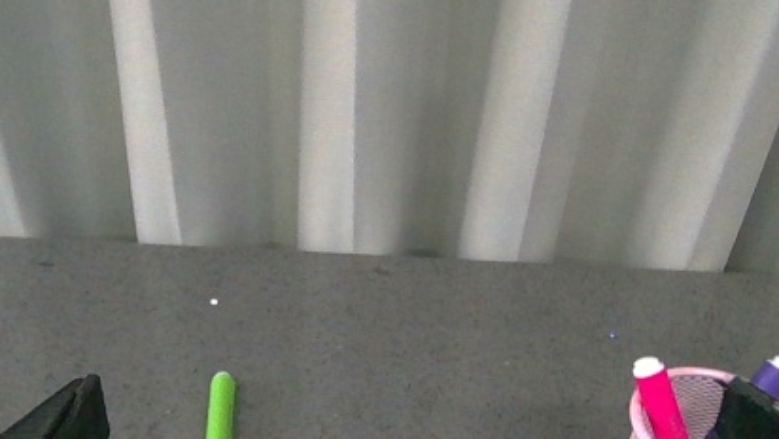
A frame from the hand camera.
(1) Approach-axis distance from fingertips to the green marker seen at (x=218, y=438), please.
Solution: Close to 0.265 metres.
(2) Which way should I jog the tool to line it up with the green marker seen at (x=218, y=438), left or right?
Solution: Left for the green marker seen at (x=218, y=438).
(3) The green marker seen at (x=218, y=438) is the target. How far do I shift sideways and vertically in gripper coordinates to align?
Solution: Go 0.079 metres to the left and 0.260 metres down.
